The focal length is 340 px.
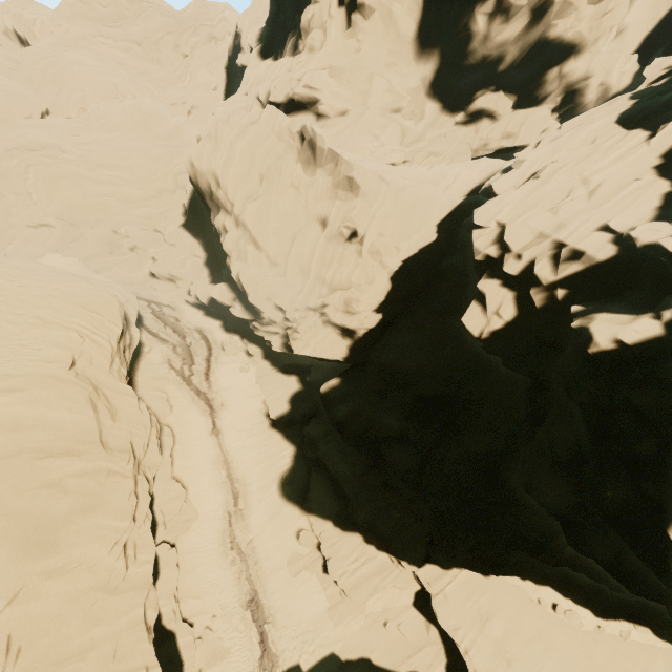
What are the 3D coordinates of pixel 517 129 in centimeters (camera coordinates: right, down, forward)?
(1354, -1543, 2512)

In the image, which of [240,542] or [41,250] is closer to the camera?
[240,542]

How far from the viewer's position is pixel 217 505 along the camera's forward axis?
21516 millimetres

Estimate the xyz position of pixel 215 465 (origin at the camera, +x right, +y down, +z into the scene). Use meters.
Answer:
(-8.23, 8.88, 23.00)

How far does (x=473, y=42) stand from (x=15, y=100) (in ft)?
137

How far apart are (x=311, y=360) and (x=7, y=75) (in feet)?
163

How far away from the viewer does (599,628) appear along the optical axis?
18453 mm

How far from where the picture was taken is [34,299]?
15531 millimetres

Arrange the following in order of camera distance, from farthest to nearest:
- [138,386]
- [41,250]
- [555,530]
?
[41,250], [138,386], [555,530]

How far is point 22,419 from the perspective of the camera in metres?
11.4

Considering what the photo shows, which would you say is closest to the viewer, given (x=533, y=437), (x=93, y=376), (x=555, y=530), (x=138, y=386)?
(x=533, y=437)

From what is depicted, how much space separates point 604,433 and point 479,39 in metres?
26.2

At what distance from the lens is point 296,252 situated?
23031 millimetres

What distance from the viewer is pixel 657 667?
684 inches

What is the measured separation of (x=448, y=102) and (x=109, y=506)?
3327 centimetres

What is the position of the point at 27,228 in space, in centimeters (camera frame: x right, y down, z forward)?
(-2852, -996, 3109)

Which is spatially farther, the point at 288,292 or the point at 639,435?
the point at 288,292

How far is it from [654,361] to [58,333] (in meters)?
20.3

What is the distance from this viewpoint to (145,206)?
111 feet

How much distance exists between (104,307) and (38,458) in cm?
929

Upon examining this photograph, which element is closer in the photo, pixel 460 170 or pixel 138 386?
pixel 460 170

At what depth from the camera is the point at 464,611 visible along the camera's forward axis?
17891 millimetres

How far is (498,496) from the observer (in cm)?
1261
